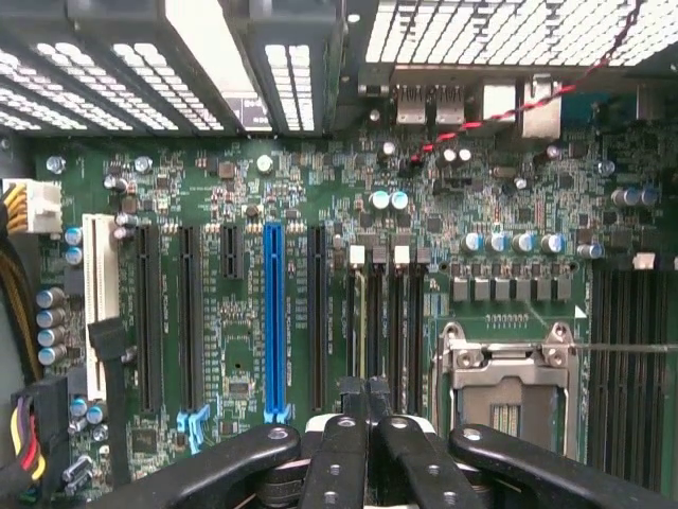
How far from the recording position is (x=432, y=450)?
94 mm

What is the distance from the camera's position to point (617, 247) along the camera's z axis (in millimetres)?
205

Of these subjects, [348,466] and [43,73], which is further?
[43,73]

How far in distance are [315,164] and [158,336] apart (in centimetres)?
11.3

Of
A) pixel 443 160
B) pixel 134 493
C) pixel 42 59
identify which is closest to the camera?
pixel 134 493

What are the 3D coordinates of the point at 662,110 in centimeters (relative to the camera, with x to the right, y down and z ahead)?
(14.6, -6.7, 18.6)

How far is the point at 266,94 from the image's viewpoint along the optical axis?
146 millimetres

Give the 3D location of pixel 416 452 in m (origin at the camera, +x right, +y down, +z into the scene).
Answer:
(0.018, 0.043, 0.092)

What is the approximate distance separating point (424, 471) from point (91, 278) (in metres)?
0.171

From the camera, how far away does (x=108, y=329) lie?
185 mm

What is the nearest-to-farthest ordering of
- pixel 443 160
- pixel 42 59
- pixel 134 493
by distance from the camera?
1. pixel 134 493
2. pixel 42 59
3. pixel 443 160

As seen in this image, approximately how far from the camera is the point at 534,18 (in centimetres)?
13.3

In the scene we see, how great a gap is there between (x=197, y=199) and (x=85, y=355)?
0.314 ft

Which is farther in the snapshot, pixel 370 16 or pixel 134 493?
pixel 370 16

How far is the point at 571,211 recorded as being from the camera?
0.687ft

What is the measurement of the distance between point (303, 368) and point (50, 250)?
137 mm

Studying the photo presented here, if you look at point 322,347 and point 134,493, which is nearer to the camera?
point 134,493

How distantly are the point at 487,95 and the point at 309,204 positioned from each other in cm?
9.3

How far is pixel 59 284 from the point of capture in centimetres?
20.3

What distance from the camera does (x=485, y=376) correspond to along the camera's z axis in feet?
0.674

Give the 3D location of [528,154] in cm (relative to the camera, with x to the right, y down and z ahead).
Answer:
(9.5, -5.3, 20.7)

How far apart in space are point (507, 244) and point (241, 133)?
0.141 meters

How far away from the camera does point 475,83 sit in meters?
0.183
